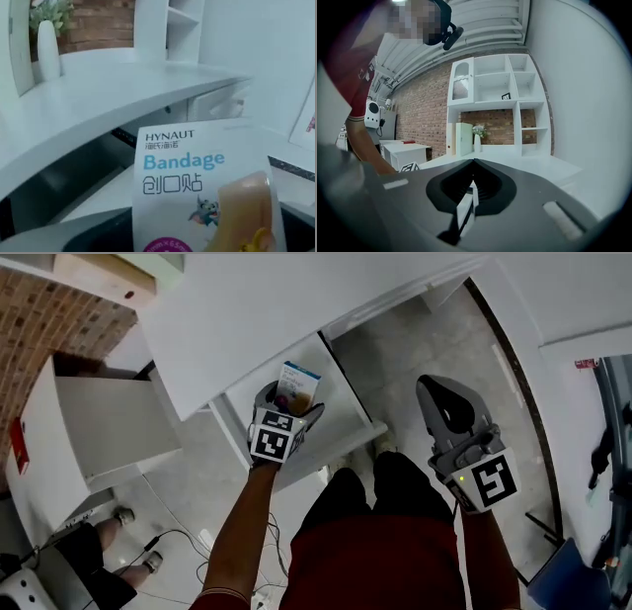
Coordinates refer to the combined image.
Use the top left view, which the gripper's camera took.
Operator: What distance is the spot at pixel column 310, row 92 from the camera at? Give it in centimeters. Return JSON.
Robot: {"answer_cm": 51}
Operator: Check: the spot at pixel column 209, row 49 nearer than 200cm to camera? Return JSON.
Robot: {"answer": true}
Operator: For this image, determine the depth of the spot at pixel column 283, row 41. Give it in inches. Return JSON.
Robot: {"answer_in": 22}
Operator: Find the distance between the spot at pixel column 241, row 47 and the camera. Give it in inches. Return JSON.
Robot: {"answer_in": 30}
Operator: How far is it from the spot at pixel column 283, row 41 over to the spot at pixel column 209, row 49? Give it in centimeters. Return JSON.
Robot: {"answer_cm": 56}
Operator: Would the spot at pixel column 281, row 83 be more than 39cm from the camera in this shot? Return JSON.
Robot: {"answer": true}
